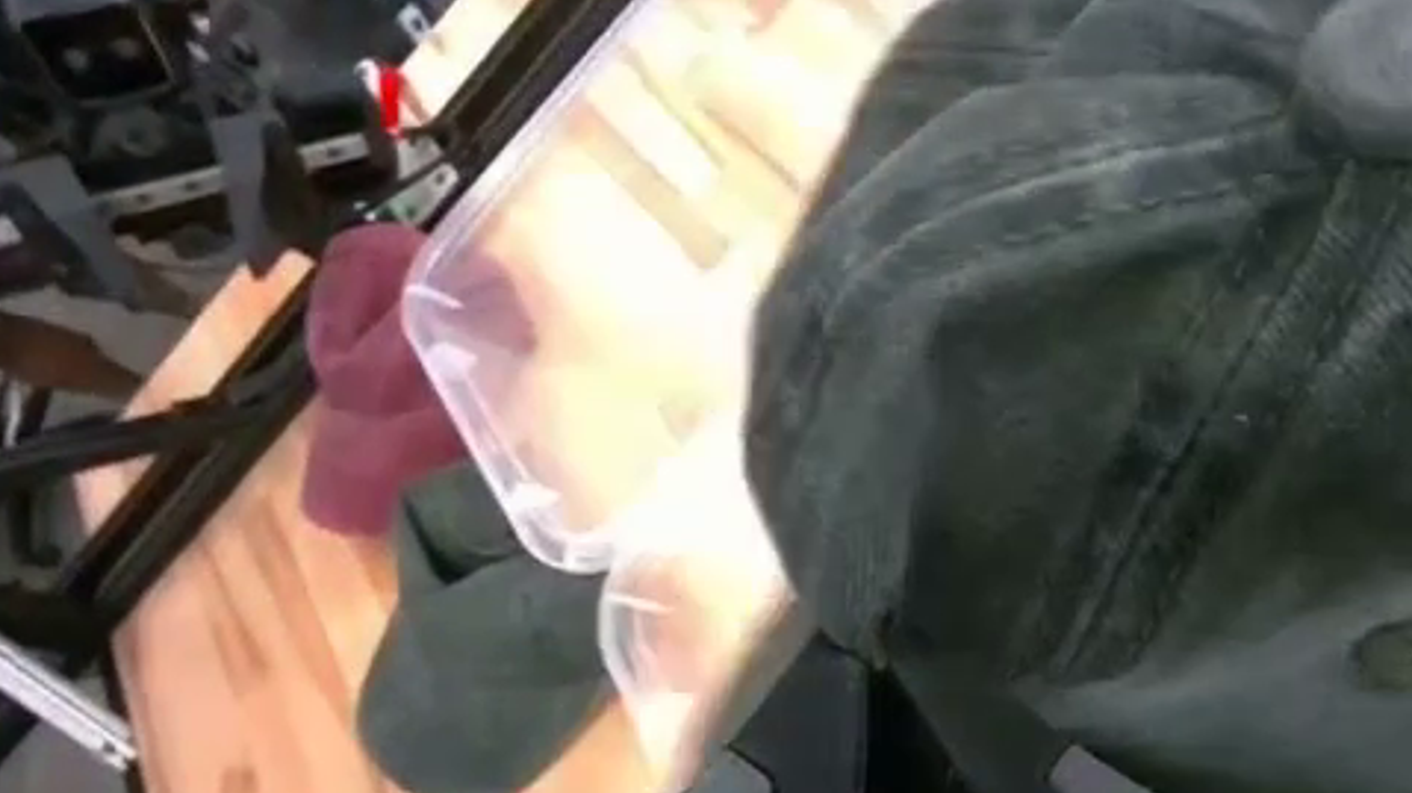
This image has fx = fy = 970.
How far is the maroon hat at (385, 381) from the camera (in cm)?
60.3
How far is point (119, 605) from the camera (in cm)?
71.5
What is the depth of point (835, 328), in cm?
11.0
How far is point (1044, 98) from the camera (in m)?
0.114
